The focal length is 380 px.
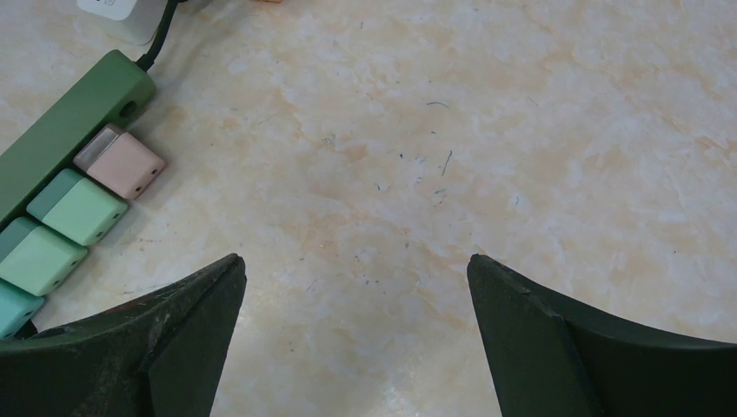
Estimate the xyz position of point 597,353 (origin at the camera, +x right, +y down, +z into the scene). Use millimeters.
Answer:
(43, 26, 69)

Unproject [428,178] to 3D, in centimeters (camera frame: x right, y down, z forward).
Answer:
(4.9, -2.7, 31.5)

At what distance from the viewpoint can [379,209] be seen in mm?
308

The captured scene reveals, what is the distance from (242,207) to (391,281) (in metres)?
0.14

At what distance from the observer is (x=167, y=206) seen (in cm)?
30.4

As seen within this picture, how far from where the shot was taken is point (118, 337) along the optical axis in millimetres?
71

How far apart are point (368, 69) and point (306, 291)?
20.1 cm

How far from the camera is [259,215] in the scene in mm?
305

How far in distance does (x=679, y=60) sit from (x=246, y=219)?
420 millimetres

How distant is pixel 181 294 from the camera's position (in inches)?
3.86

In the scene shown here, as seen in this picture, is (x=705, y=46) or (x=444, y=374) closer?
(x=444, y=374)

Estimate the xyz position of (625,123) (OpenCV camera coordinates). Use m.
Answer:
(0.229, -0.078, 0.332)

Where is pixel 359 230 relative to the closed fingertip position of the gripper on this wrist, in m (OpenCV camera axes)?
(-0.004, -0.005, 0.155)

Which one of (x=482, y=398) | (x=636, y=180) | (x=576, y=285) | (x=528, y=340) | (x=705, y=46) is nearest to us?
(x=528, y=340)

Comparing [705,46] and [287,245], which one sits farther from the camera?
[705,46]

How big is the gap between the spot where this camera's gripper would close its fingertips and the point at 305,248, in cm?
15.8

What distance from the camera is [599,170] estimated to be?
0.32 metres

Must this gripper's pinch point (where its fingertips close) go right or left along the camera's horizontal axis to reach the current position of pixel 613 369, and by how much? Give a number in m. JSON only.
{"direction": "right", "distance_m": 0.047}

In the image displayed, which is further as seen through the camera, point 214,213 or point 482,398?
point 214,213

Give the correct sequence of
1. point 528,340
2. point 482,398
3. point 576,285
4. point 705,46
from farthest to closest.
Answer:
point 705,46, point 576,285, point 482,398, point 528,340

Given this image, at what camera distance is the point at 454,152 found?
321 mm

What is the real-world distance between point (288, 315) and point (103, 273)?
14.9 cm

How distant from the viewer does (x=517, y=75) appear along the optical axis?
0.34 meters

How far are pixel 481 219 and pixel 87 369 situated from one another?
0.931 ft

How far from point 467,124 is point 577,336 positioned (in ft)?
0.90

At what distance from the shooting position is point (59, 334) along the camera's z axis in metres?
0.07

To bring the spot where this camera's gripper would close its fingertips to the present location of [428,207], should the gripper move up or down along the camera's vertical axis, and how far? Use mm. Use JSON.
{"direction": "up", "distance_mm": 24}
